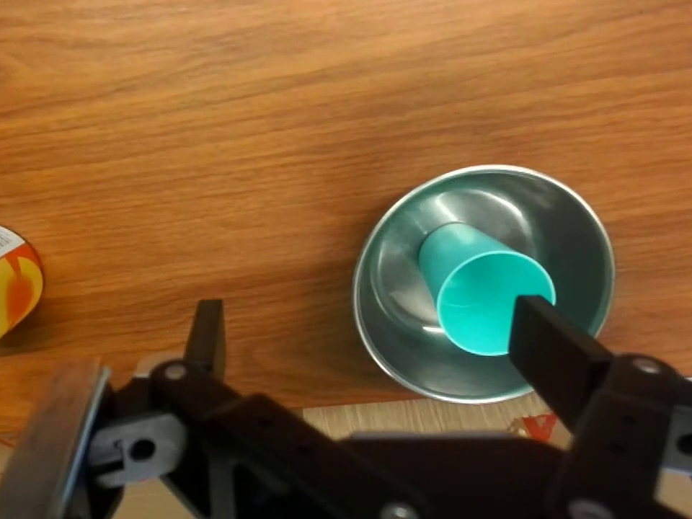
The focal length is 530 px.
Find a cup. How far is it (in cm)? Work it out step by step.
Location: (478, 274)
Endpoints: (440, 323), (511, 248)
Size in pixels = √((511 − 440)² + (323 − 248)²) = 103 px
Real size ≈ 4.6 cm
Depth = focal length × real size ÷ size in pixels = 530 × 4.6 ÷ 103 = 23.7 cm
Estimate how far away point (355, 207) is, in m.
0.30
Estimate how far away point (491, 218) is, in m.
0.29
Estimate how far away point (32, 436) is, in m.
0.09
